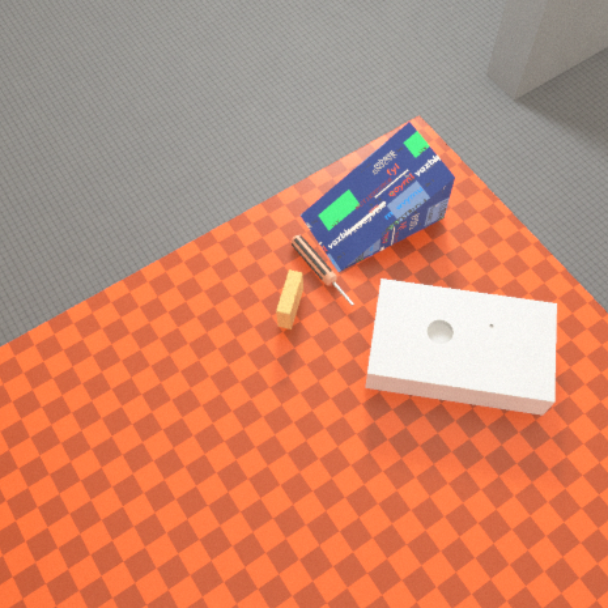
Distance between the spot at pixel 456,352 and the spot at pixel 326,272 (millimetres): 174 millimetres
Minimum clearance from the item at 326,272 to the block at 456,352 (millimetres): 25 millimetres
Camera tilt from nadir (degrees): 27°
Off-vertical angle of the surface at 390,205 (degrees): 61°
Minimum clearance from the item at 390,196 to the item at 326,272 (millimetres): 10 millimetres
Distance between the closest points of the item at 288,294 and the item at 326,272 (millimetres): 21 millimetres
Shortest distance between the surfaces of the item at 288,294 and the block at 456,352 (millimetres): 85 millimetres
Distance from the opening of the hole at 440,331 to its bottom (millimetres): 8 millimetres
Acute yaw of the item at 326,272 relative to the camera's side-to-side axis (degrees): 54°
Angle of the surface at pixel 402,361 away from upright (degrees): 90°
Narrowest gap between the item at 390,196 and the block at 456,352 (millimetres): 49 millimetres
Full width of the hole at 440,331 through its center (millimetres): 28 millimetres
